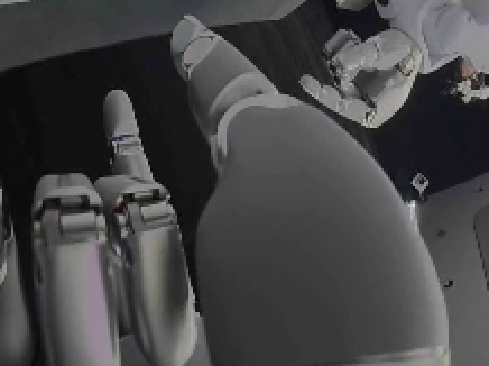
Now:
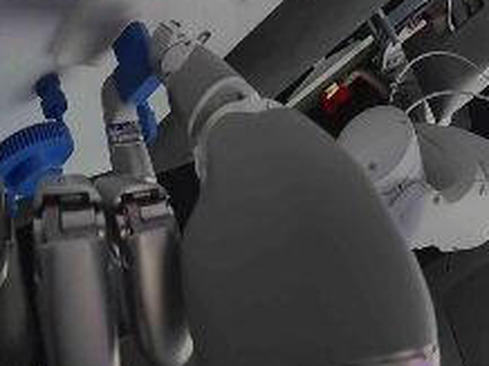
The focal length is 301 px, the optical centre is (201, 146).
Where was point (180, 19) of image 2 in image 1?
out of view
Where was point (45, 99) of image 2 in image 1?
out of view
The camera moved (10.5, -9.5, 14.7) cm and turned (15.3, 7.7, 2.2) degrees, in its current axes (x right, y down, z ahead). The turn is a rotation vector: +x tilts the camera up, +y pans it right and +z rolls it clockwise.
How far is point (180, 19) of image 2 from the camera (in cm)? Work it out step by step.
Match in image 1: out of view, so can't triangulate
Depth by eye ≈ 16.2 cm
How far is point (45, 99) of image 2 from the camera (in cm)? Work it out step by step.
Match in image 1: out of view, so can't triangulate
Depth by eye ≈ 14.1 cm
